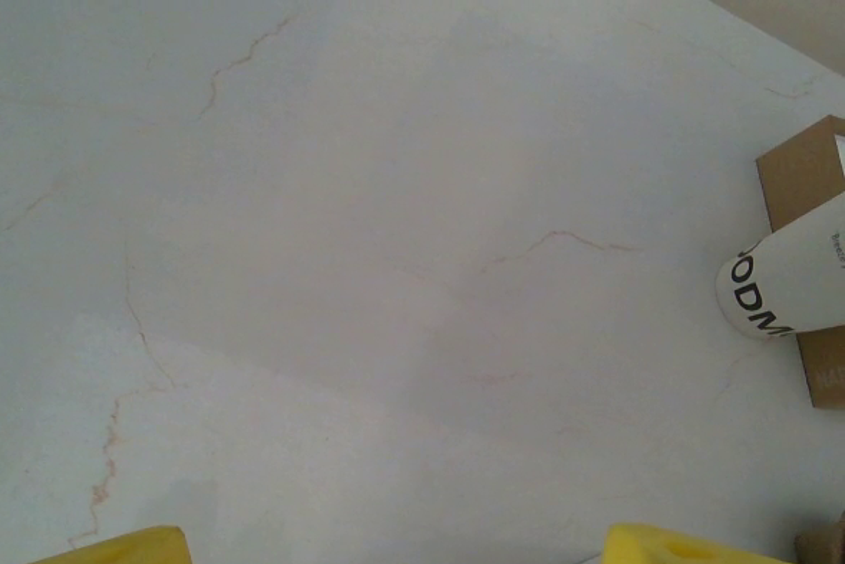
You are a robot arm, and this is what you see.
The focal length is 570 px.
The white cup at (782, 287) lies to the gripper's right.
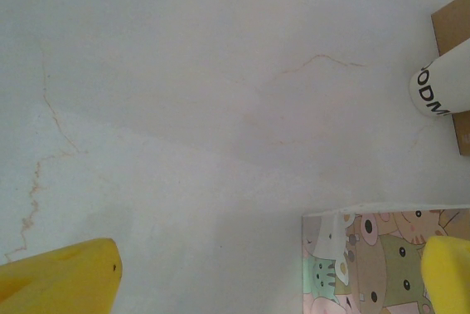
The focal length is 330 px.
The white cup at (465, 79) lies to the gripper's right.
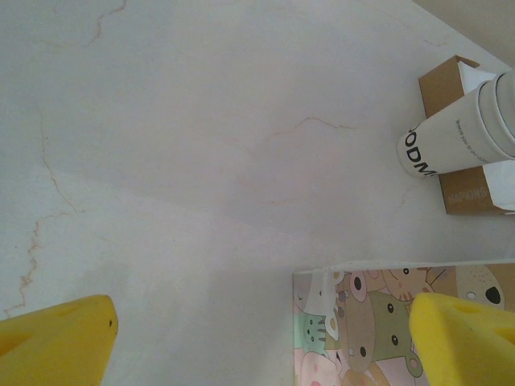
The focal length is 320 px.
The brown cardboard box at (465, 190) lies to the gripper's right.
